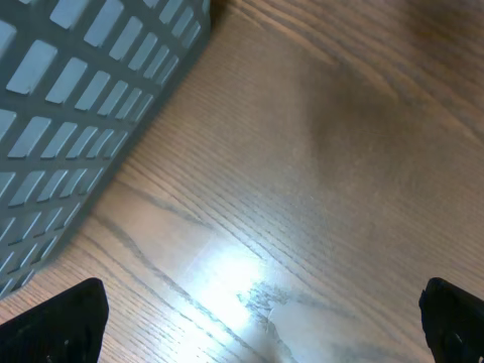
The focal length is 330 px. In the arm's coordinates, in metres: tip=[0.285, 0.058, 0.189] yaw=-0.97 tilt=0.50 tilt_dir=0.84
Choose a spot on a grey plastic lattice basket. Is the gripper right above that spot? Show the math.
Grey plastic lattice basket: pixel (57, 69)
Spot straight below the gripper: (287, 226)
Error right in the image ≈ -0.108 m
Error up in the image ≈ 0.091 m
Image right, in the arm's axes = (cos(yaw), sin(yaw)) = (cos(-0.97), sin(-0.97)) = (0.565, -0.825)
Image up, in the arm's axes = (-sin(yaw), cos(yaw)) = (0.825, 0.565)
Move = error right · image right + error up · image up = -0.108 · (0.565, -0.825) + 0.091 · (0.825, 0.565) = (0.014, 0.141) m
New position = tip + move = (0.285, 0.058) + (0.014, 0.141) = (0.299, 0.199) m
Length of the move = √(0.014² + 0.141²) = 0.142 m
Lined up (within 0.02 m)? 0.142 ≥ 0.02, so no
